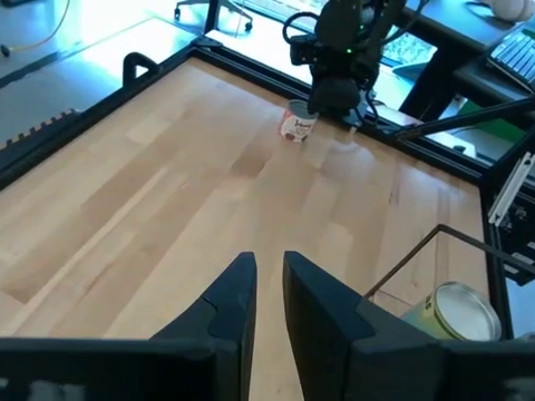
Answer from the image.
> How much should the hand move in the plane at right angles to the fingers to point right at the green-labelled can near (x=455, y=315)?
Right 21.2 cm, down 17.1 cm
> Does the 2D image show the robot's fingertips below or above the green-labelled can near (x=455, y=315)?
Above
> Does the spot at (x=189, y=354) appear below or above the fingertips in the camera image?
Below
